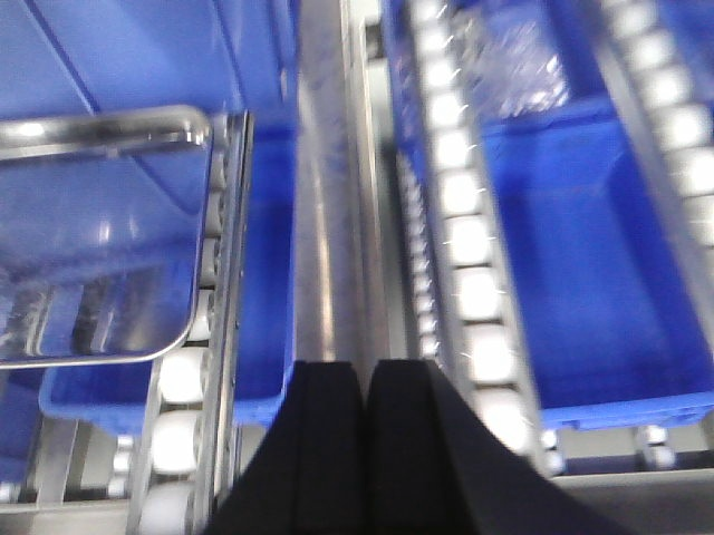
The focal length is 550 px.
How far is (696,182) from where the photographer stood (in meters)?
0.316

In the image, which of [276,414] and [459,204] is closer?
[276,414]

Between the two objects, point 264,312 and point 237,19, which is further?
point 264,312

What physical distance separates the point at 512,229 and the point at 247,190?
60.8 centimetres

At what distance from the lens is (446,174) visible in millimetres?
349

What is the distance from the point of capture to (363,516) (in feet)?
0.247

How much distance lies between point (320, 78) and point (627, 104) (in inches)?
7.89

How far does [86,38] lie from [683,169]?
0.368 meters

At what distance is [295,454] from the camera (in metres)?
0.086

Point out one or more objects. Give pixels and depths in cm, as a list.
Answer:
- blue bin (262, 280): 86.5 cm
- steel divider (325, 201): 31.7 cm
- silver tray (95, 239): 36.5 cm

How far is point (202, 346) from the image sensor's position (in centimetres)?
30.1

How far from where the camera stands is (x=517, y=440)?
26.3 centimetres

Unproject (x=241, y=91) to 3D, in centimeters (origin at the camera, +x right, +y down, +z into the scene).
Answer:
(-8.7, -11.9, 42.3)

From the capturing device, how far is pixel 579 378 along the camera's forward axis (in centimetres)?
76.0

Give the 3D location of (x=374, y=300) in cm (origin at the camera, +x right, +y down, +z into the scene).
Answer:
(0.9, 2.7, 28.3)

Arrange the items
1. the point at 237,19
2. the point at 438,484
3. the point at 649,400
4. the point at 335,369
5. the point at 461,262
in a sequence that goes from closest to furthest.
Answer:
1. the point at 438,484
2. the point at 335,369
3. the point at 461,262
4. the point at 237,19
5. the point at 649,400

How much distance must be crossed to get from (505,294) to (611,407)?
39.1cm

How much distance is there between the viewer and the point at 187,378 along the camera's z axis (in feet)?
0.920
